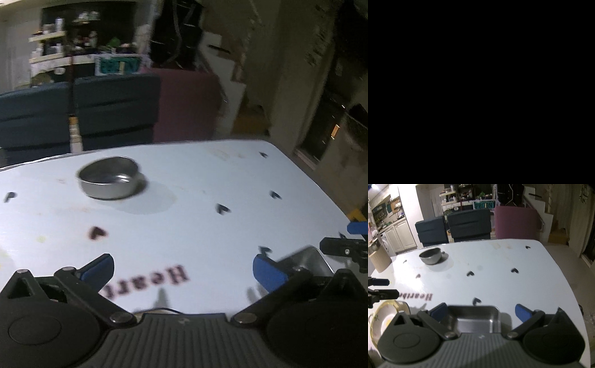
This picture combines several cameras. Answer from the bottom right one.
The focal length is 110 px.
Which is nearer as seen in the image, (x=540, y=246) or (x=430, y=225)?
(x=540, y=246)

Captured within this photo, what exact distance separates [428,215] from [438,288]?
205.0 centimetres

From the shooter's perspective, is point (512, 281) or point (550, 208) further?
point (550, 208)

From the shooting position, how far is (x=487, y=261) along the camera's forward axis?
0.377 m

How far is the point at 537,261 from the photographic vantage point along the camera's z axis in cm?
35.8

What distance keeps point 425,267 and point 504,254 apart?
12.85 inches

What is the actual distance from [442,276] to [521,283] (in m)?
0.260

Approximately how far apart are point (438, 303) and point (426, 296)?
5.8 cm

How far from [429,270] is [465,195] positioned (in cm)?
170.4

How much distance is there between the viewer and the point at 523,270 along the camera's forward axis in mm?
331

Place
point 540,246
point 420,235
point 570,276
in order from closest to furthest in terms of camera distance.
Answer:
1. point 540,246
2. point 420,235
3. point 570,276

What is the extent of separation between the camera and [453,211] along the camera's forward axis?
1504 mm

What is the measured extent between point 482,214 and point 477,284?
68.6cm

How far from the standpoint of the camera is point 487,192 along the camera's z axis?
4.644 feet

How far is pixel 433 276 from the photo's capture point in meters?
0.350

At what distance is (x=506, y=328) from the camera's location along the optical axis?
8.49 inches

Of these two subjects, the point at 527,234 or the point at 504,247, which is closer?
the point at 504,247

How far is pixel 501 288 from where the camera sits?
0.957ft

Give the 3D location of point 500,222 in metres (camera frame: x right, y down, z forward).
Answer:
(0.259, -0.857, 1.357)

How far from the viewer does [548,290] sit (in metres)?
0.271

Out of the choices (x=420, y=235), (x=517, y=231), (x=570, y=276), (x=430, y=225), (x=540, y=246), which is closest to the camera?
(x=540, y=246)

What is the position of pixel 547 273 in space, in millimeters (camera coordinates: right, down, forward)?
(224, -25, 313)

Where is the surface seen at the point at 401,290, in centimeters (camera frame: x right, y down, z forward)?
(-31.3, 3.8, 31.8)
